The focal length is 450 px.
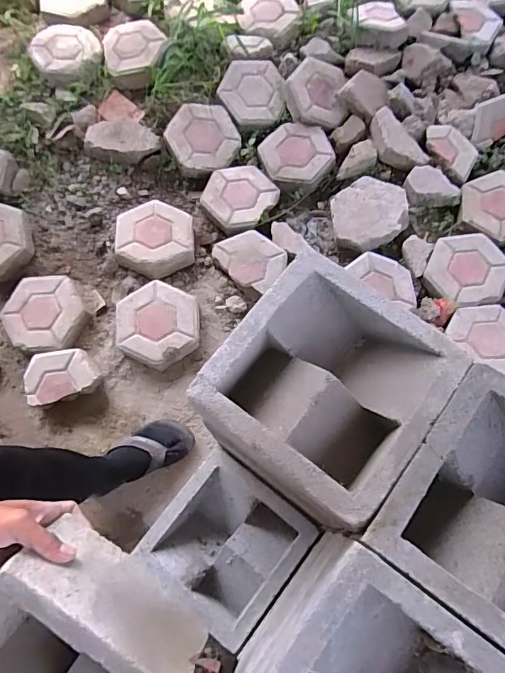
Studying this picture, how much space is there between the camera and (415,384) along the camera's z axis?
421 mm

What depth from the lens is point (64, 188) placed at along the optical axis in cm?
130.3

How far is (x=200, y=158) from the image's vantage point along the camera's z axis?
1339 mm

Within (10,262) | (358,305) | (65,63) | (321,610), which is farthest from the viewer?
(65,63)

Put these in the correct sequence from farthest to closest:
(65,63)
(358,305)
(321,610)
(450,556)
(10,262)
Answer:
(65,63)
(10,262)
(358,305)
(450,556)
(321,610)

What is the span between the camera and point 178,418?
1.100 metres

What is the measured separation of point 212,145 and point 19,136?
534 mm

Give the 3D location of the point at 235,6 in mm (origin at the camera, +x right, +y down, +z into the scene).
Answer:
(-52, -1060, 1522)

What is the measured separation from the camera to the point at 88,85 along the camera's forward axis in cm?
134.1

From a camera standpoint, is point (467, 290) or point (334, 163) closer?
point (467, 290)

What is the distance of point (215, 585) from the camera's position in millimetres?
675

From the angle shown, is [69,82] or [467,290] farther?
[69,82]

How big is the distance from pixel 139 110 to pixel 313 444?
4.210 feet

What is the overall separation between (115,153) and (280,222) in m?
0.497

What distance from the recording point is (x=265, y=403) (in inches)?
17.53

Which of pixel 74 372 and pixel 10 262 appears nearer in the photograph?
pixel 74 372

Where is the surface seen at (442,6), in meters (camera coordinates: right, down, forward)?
(0.628, -1.089, 1.544)

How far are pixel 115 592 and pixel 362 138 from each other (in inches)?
52.24

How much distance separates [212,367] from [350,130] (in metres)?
1.183

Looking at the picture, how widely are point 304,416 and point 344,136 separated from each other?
3.884 feet

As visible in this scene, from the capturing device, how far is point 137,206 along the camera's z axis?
1.259 meters

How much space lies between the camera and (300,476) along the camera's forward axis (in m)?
0.386

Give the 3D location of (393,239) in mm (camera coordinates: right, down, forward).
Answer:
(391, -267, 1262)
